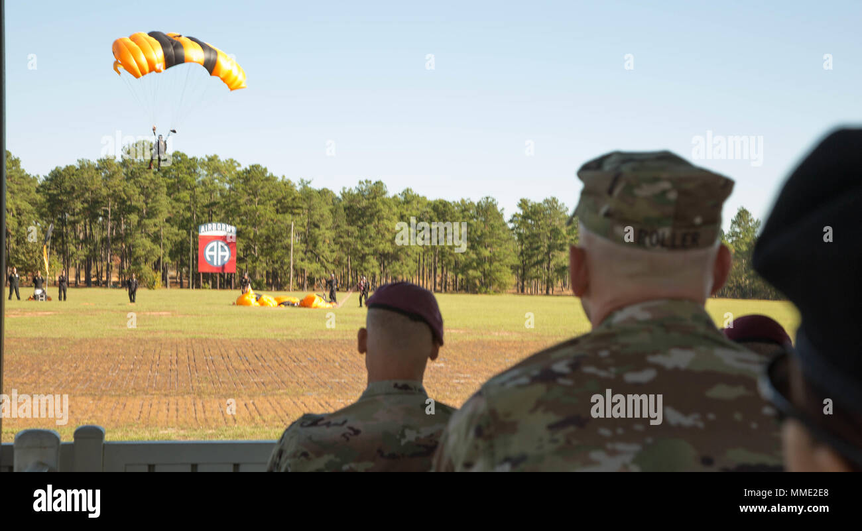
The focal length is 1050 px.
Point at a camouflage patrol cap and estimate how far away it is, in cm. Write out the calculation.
Pixel: (652, 201)
Edge pixels: (581, 192), (721, 209)
Apparent size = sqrt((721 - 581)^2 + (209 - 192)^2) = 141 px
Real size: about 17.4 cm
Depth = focal length * real size / apparent size = 1050 * 17.4 / 141 = 129.6 cm
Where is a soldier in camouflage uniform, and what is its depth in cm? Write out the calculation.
Pixel: (632, 346)
Edge pixels: (577, 470), (704, 170)
Apparent size = sqrt((704 - 577)^2 + (470 - 170)^2) = 326 px
Real size: about 38.1 cm
Depth = focal length * real size / apparent size = 1050 * 38.1 / 326 = 122.7 cm
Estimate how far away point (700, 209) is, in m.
1.297
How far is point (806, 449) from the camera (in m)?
0.826
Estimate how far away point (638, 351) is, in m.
1.238
